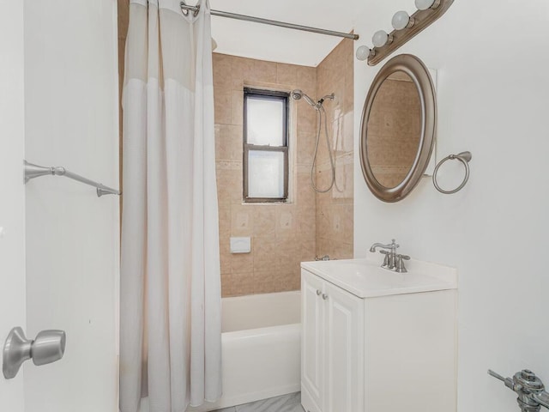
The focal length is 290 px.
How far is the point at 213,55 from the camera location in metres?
2.31

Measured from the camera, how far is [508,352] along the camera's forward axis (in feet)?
3.12

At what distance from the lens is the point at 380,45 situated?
144cm

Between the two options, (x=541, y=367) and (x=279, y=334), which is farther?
(x=279, y=334)

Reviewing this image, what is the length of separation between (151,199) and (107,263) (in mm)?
379

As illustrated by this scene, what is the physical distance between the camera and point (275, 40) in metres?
2.13

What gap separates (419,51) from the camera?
1343 mm

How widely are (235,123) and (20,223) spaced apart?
6.78 ft

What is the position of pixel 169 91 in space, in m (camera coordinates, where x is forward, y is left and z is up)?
(1.46, 0.53, 0.58)

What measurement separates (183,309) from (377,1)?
6.57ft

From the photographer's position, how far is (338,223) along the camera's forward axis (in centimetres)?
217

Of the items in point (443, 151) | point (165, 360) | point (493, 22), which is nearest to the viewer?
point (493, 22)

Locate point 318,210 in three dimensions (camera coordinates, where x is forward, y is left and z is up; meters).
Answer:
(2.54, -0.39, -0.04)

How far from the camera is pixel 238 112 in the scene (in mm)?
2393

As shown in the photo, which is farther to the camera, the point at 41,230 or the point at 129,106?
the point at 129,106

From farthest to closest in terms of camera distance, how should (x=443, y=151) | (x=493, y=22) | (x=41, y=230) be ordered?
(x=443, y=151), (x=493, y=22), (x=41, y=230)

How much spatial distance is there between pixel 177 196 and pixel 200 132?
0.35 metres

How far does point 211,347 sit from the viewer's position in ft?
4.95

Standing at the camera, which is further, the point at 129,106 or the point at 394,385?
the point at 129,106

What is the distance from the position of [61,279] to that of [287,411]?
1402 millimetres

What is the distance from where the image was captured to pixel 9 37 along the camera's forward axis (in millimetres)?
421

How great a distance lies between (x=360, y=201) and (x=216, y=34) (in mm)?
1562

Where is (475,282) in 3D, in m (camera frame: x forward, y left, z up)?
(1.06, -0.74, -0.28)
